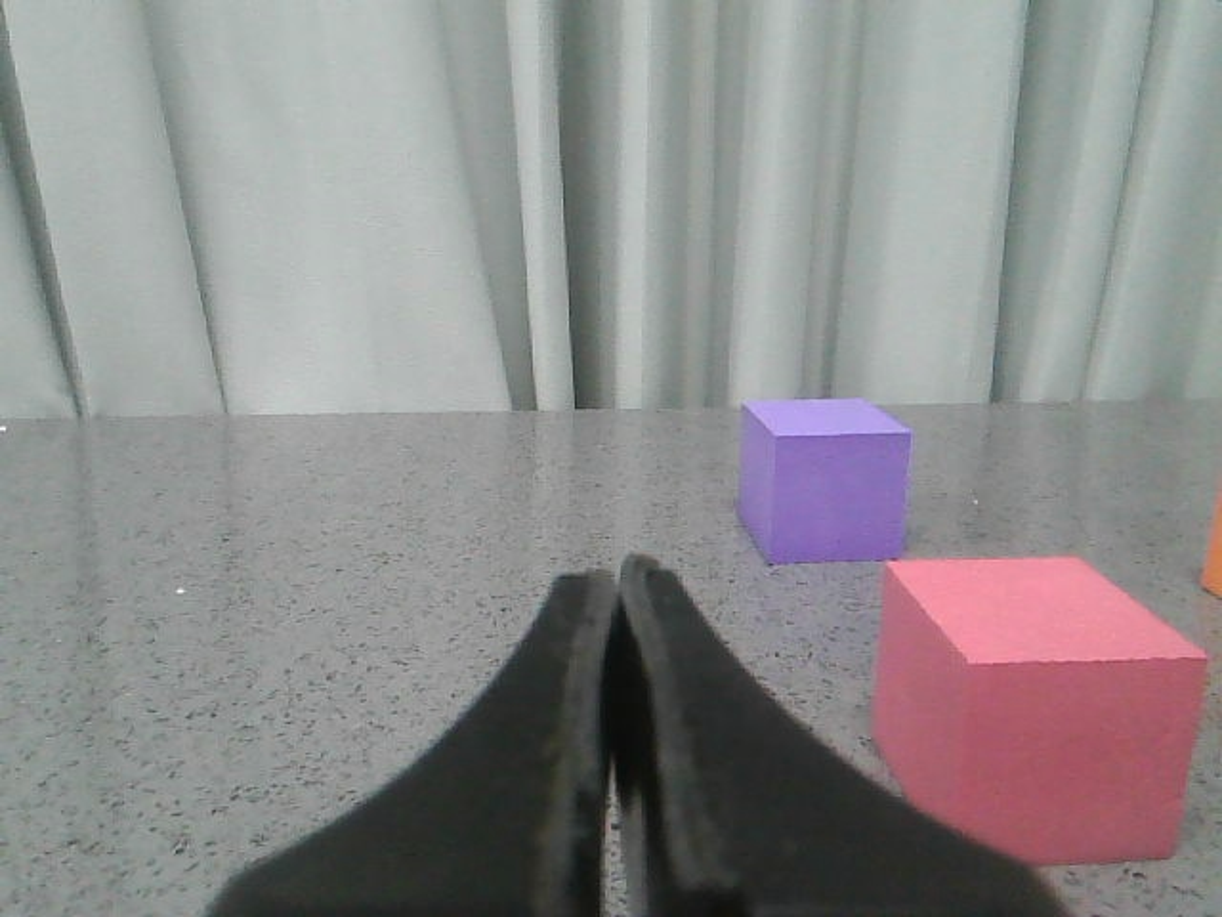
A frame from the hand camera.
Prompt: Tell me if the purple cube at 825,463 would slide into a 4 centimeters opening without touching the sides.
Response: no

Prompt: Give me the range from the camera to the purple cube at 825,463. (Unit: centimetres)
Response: Around 40.5 centimeters.

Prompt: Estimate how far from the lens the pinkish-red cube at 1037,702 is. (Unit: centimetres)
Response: Around 22.8 centimeters.

